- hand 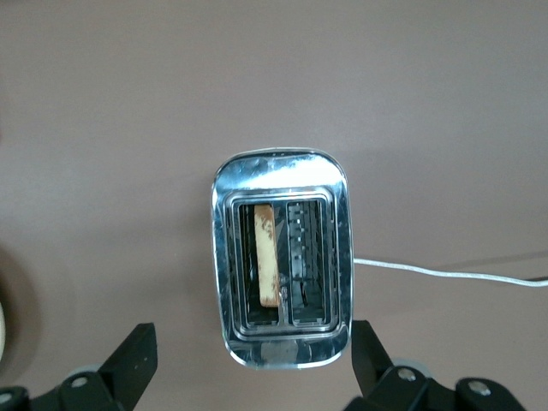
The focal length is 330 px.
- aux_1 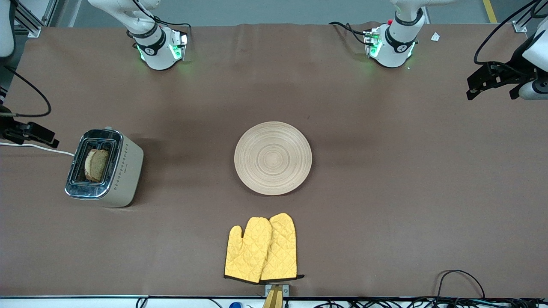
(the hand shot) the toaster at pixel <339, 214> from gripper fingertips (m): 0.216
